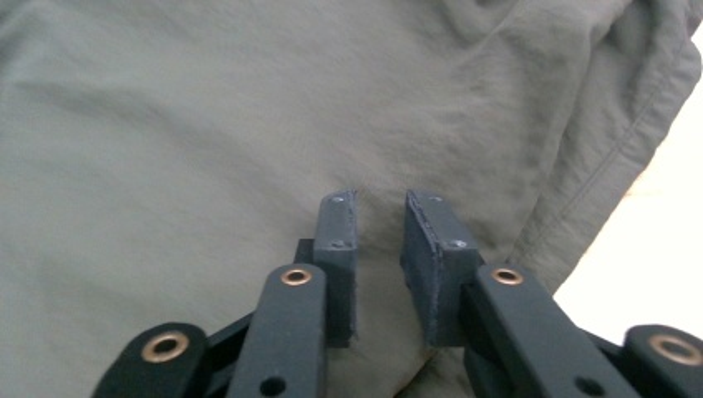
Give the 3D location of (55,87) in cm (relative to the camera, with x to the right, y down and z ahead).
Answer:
(-12.6, -4.8, 15.3)

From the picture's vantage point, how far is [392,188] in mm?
106

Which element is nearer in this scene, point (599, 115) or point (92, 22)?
point (599, 115)

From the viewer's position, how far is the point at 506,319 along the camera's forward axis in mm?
57

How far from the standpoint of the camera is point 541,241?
0.307 feet

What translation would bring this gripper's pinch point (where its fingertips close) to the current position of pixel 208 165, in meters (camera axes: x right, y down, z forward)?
(-0.056, -0.018, 0.008)

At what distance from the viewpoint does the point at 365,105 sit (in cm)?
12.9

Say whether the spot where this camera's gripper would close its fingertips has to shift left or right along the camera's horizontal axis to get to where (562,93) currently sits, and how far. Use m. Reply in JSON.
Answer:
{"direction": "right", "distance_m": 0.054}

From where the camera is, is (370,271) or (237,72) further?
(237,72)

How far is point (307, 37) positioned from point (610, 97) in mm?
116

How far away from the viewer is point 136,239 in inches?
4.22

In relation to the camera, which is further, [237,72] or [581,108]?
[237,72]

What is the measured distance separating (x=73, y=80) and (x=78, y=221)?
0.253 feet

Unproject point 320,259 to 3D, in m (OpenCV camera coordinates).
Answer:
(-0.006, 0.012, 0.073)

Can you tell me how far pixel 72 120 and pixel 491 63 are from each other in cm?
16.2

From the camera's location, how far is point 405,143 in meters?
0.114

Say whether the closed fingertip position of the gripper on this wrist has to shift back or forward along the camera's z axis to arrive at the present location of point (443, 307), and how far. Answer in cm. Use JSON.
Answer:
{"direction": "back", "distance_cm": 3.8}

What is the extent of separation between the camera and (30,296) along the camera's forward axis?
4.00 inches

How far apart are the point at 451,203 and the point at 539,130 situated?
0.114 ft

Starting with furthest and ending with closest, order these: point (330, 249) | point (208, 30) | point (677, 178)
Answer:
point (208, 30) > point (677, 178) > point (330, 249)

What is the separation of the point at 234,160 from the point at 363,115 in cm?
4.6

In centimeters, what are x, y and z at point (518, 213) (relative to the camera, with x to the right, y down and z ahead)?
(4.5, 0.4, 9.6)

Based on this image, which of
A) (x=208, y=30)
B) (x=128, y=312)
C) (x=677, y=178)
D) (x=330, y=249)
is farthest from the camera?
(x=208, y=30)

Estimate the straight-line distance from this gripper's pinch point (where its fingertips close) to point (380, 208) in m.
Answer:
0.010

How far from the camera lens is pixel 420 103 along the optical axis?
0.126 meters

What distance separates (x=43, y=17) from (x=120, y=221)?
13.5cm

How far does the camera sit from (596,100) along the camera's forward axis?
116mm
